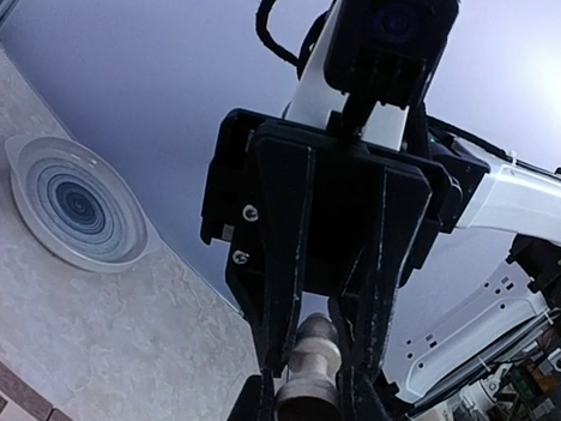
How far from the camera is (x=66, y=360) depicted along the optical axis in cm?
31.5

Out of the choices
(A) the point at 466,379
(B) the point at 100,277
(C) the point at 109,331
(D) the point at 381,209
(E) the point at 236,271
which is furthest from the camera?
(A) the point at 466,379

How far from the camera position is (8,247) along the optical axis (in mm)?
336

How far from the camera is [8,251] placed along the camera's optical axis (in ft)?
1.098

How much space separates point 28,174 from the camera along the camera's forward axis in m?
0.402

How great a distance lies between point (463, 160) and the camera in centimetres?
26.0

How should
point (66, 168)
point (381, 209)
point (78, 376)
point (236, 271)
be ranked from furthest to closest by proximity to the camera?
point (66, 168)
point (78, 376)
point (236, 271)
point (381, 209)

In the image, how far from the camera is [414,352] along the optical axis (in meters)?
0.440

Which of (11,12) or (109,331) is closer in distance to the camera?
(109,331)

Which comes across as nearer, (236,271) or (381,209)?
(381,209)

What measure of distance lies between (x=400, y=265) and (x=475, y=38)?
0.535 m

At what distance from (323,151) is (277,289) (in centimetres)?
5.8

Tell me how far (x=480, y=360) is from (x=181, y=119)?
65.5 centimetres

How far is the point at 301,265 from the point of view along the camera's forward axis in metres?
0.119

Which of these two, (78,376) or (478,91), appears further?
(478,91)

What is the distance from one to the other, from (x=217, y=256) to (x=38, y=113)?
347 mm

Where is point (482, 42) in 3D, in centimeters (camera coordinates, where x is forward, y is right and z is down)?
(52.8, 29.0, -23.9)

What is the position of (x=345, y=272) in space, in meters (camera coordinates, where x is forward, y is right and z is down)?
(0.167, 0.026, 0.025)

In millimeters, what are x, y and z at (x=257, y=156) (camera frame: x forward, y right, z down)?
(146, -8, -19)

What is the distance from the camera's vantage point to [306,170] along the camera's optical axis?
14.1cm

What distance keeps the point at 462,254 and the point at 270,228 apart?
60.7cm

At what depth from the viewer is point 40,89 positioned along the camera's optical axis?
0.597 meters

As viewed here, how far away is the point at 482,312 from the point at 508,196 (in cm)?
18.2
